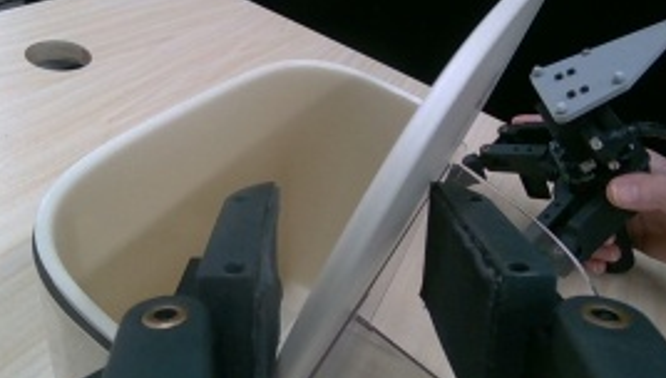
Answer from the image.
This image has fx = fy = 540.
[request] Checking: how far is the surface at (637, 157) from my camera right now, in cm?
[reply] Around 32.1 centimetres.
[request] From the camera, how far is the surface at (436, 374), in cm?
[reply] Around 29.1 centimetres.
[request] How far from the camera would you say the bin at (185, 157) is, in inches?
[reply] Around 7.1 inches.
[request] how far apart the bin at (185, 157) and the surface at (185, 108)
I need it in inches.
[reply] Around 0.7 inches.
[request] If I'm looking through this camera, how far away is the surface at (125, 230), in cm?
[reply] Around 16.4 centimetres.
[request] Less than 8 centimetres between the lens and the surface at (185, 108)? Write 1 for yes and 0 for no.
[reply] 0
